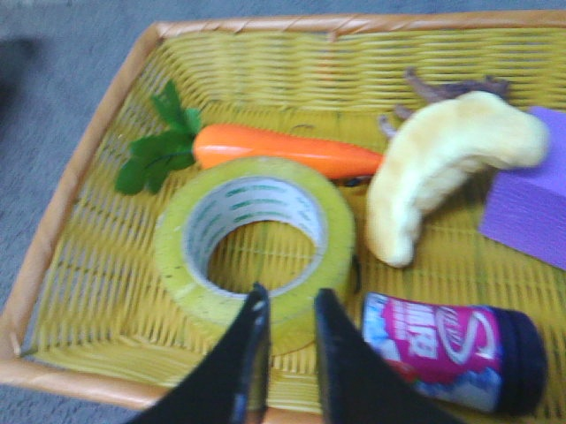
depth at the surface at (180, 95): 35.6 cm.
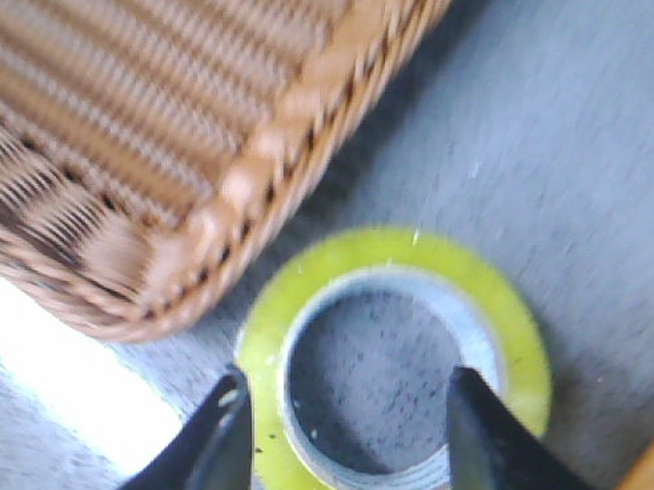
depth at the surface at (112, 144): 28.2 cm.
